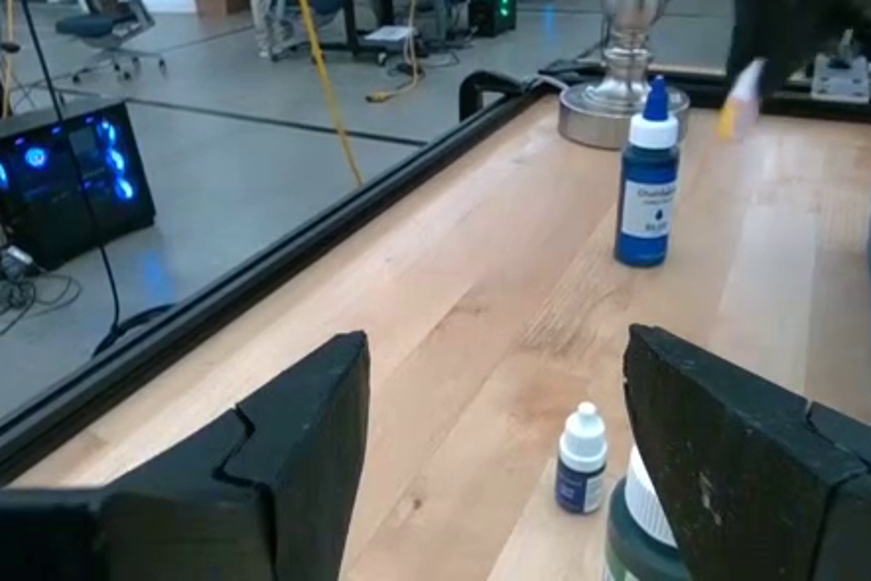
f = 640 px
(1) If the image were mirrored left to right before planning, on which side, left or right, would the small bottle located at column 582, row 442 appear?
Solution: left
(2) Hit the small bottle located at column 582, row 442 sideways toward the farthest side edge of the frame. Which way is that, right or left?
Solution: left
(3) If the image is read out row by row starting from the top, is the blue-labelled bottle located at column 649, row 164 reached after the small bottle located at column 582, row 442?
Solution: no
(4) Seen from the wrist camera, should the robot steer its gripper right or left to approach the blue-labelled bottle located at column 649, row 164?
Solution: right
